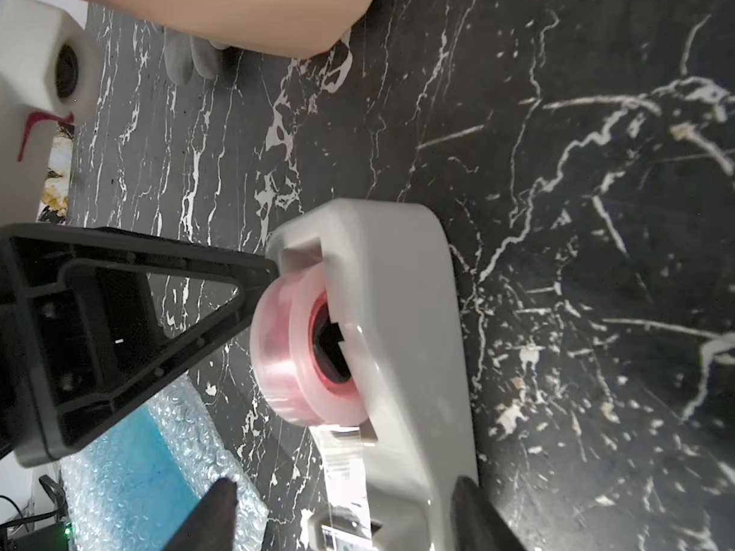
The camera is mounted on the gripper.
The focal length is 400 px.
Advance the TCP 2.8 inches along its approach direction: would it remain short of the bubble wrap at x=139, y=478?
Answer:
Yes
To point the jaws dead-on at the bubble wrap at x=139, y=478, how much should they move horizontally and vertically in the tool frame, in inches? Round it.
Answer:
6 inches to the left, 6 inches down
